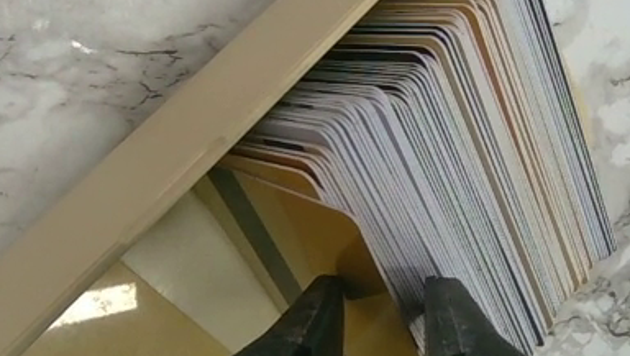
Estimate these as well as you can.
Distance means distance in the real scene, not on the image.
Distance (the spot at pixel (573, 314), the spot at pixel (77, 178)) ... 204 millimeters
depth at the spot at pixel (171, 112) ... 151 millimeters
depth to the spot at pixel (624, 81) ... 266 millimeters
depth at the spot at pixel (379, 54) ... 143 millimeters
